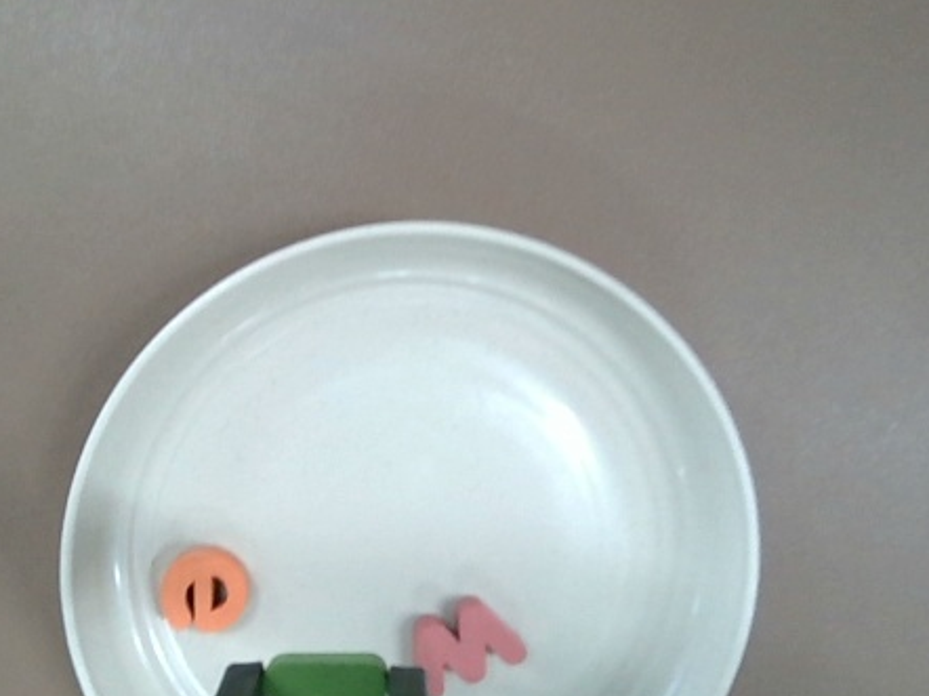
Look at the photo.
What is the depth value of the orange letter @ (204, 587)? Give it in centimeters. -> 24.1cm
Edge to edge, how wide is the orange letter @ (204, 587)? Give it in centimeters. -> 2.5cm
